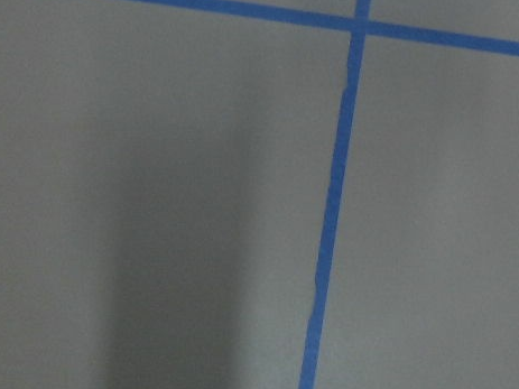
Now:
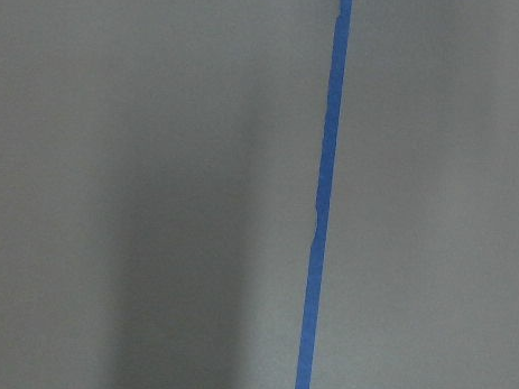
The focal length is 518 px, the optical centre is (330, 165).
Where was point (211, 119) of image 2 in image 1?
[212, 190]
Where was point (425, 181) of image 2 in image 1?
[428, 259]
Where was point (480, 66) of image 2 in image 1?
[487, 145]
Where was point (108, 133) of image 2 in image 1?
[105, 202]
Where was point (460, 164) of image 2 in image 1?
[463, 243]
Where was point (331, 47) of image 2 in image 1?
[337, 121]
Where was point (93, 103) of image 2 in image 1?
[91, 171]
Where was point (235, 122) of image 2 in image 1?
[237, 195]
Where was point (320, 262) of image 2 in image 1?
[319, 340]
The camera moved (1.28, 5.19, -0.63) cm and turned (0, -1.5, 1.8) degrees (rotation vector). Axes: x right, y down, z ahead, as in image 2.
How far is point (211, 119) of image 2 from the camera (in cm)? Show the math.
In image 1: (212, 190)
Lens distortion: small
With the camera's turn undone = (212, 190) rotated by (0, 1.5, -1.8) degrees = (227, 193)
Parallax in y = 193 - 119 = 74 px
Pixels from centre = 193 - 165 = 28 px
Depth = (focal length * move down - pixels from centre * move ahead) / parallax = (518 * 5.19 - 28 * (-0.63)) / 74 = (2688.42 - (-17.64)) / 74 = 2706.06 / 74 = 36.6 cm
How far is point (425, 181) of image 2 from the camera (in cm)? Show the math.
In image 1: (428, 259)
Lens distortion: small
With the camera's turn undone = (428, 259) rotated by (0, 1.5, -1.8) degrees = (445, 256)
Parallax in y = 256 - 181 = 75 px
Pixels from centre = 256 - 165 = 91 px
Depth = (focal length * move down - pixels from centre * move ahead) / parallax = (518 * 5.19 - 91 * (-0.63)) / 75 = (2688.42 - (-57.33)) / 75 = 2745.75 / 75 = 36.6 cm
